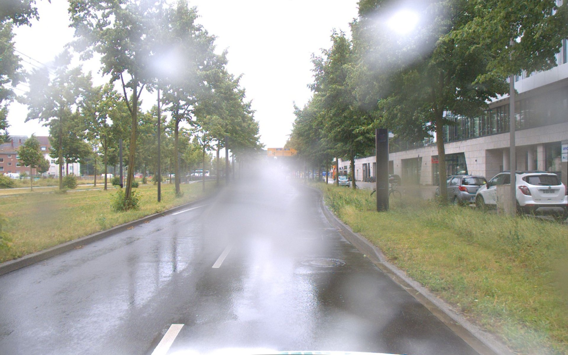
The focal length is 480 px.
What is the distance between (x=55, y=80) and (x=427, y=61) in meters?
32.3

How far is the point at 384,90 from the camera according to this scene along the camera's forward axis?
16311 millimetres

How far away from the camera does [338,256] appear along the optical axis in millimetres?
8887

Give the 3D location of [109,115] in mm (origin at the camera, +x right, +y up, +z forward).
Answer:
(-17510, 5494, 46702)

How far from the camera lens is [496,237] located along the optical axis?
9186 mm

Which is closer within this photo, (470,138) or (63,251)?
(63,251)

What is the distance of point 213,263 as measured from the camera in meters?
8.22

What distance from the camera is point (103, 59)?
17.5 m

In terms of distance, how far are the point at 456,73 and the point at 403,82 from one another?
2.02 m

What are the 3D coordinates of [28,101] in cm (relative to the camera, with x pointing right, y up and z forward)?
(-1657, 446, 3041)

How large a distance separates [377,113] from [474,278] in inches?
745

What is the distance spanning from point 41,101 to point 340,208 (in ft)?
91.6

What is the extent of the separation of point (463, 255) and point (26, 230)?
9466mm

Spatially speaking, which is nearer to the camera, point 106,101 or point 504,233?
point 504,233

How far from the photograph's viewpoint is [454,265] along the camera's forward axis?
7591 mm

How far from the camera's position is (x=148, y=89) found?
64.4 feet

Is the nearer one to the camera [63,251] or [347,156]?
[63,251]

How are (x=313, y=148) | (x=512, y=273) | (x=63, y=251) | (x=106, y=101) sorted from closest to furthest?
(x=512, y=273), (x=63, y=251), (x=106, y=101), (x=313, y=148)

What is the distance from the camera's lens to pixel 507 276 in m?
6.61

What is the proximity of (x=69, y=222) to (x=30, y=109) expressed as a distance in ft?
89.1

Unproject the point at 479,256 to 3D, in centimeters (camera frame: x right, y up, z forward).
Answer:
(315, -128, 787)

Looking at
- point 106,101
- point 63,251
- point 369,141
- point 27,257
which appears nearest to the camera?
point 27,257

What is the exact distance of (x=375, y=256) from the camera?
9.23m
